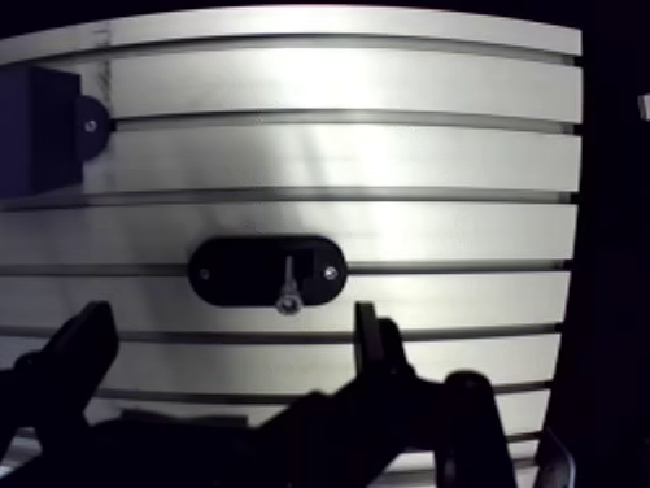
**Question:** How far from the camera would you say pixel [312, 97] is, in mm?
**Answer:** Roughly 305 millimetres.

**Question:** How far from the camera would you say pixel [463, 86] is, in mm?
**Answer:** Roughly 306 millimetres.

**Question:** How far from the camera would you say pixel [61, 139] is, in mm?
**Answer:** Roughly 273 millimetres.

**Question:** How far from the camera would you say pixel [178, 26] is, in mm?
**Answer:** Roughly 291 millimetres.

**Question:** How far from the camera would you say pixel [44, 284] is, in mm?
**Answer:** Roughly 326 millimetres.

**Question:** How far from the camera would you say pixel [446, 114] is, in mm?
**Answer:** Roughly 317 millimetres.

